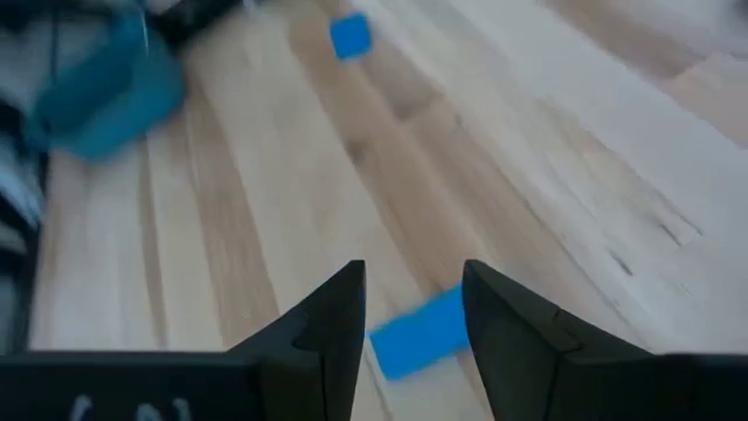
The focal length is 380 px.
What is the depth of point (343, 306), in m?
0.075
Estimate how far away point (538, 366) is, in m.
0.065
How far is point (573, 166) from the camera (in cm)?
21.2
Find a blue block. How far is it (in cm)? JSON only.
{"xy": [424, 335], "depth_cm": 20.0}
